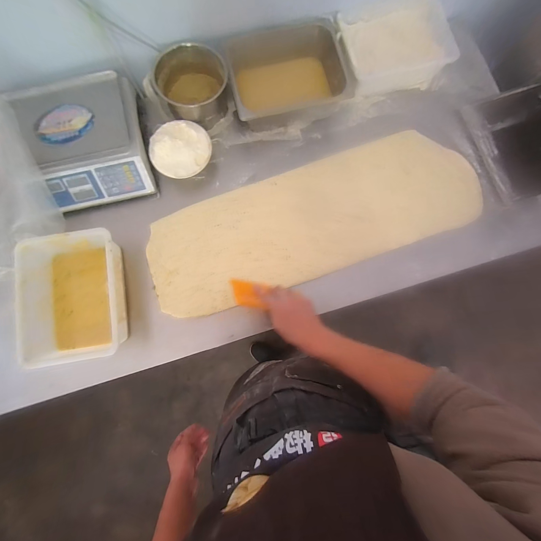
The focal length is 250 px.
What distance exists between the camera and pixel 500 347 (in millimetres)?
1501

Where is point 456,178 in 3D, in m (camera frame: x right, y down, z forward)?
(0.566, -0.280, 0.765)

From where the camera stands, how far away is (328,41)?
0.729 m

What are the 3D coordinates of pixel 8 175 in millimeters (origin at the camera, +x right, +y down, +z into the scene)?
(-652, -236, 626)

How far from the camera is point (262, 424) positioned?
394 millimetres

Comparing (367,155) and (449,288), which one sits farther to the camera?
(449,288)

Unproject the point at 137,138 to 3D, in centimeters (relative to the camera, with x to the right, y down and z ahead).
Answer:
(-36.3, -35.9, 68.5)

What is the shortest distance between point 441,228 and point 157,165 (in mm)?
851

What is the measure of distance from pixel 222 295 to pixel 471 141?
0.930m

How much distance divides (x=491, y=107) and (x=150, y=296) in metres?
1.266

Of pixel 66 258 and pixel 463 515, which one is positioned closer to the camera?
pixel 463 515

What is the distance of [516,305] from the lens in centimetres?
153.7

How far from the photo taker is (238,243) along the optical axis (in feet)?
2.363

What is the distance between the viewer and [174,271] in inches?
28.16

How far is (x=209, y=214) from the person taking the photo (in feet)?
2.381

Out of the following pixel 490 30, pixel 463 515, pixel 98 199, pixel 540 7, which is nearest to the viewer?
pixel 463 515

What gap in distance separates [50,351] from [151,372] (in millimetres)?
899

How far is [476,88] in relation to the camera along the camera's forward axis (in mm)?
835

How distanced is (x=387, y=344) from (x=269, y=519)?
1.476 metres

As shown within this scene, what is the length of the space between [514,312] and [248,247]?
5.873ft

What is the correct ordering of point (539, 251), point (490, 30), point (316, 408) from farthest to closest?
point (539, 251) → point (490, 30) → point (316, 408)

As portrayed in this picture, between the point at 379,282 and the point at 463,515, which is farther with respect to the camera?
the point at 379,282

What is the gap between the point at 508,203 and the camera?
782mm
